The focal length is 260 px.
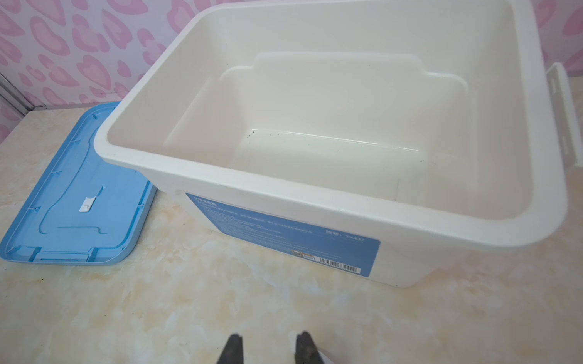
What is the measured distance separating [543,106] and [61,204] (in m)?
0.598

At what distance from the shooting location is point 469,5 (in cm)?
25.6

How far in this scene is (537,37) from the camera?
0.671ft

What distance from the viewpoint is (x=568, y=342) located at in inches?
9.61

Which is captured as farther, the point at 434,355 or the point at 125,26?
the point at 125,26

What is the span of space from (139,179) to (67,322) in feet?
0.694

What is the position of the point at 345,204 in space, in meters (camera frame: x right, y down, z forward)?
(0.029, 0.013, 0.149)

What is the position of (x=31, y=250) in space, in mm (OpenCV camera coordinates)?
(-411, 101, 364)

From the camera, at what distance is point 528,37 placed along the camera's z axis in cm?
20.6

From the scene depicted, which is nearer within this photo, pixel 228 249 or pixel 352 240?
pixel 352 240

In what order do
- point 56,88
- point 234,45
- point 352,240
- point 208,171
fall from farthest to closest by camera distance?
point 56,88, point 234,45, point 352,240, point 208,171

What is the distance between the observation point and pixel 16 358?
0.918ft

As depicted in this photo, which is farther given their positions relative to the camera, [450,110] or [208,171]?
[450,110]

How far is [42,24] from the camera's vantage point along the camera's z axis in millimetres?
481

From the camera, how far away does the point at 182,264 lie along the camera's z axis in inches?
12.83

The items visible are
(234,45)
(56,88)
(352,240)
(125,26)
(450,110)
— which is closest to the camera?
(352,240)

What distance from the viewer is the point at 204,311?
290mm

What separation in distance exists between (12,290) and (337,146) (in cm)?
52.1

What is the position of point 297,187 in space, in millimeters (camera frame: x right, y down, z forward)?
(3, 4, 159)

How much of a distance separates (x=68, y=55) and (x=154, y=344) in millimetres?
591

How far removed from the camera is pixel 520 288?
10.71 inches

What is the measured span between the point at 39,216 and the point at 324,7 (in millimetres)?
524

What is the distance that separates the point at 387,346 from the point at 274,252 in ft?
0.489
